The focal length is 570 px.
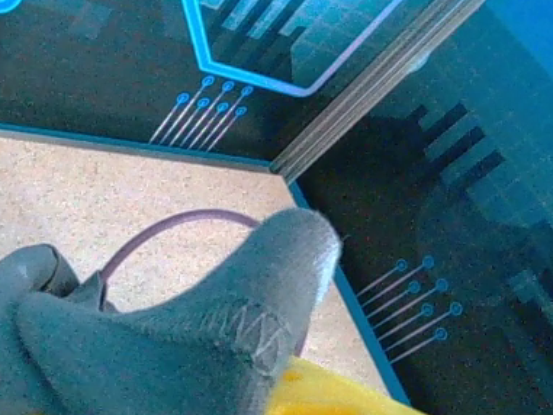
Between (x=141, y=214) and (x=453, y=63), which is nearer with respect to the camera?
(x=141, y=214)

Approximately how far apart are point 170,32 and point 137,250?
10.34 inches

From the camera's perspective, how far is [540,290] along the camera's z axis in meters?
0.732

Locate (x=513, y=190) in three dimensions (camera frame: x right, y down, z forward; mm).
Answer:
(306, -23, 762)

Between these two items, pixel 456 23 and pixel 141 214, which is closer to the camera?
pixel 141 214

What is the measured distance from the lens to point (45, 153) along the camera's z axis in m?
0.661

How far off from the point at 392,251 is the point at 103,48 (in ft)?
1.681

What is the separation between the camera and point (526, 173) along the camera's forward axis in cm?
75.1

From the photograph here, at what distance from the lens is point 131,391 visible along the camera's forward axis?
0.062 m

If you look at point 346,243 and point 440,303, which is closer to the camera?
point 440,303

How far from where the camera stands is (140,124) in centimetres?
76.7

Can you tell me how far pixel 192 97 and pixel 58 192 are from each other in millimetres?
233

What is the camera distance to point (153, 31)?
0.641 m

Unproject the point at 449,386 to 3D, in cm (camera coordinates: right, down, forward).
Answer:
(23.3, 24.2, 80.8)

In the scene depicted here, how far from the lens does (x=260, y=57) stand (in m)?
0.761

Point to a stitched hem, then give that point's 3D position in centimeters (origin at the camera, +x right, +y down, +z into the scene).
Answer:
(259, 337), at (-0.2, 1.4, 6.3)

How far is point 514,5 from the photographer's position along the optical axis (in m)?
0.763
